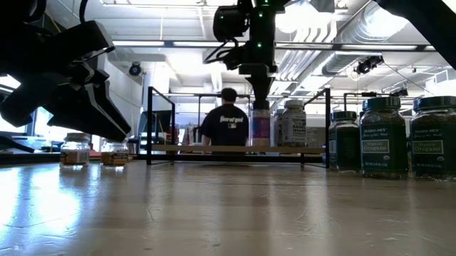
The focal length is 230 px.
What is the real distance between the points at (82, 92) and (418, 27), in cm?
56.0
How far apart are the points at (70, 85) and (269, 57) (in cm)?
37.2
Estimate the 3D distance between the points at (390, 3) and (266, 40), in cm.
24.2
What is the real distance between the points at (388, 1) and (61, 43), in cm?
54.7
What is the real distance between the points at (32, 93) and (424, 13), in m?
0.571
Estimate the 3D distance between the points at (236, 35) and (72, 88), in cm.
36.4
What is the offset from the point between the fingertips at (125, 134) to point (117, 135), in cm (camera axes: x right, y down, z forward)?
0.0, 0.1, -2.3
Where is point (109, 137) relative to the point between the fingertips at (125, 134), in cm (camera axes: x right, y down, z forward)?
-0.9, 0.4, -2.6
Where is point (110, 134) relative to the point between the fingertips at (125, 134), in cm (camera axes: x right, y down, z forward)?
-0.6, -0.1, -2.7
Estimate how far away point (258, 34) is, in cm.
48.2
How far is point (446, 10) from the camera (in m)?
0.392
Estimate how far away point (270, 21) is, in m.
0.477
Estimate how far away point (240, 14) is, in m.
0.485
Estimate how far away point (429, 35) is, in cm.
42.0
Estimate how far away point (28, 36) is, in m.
0.244
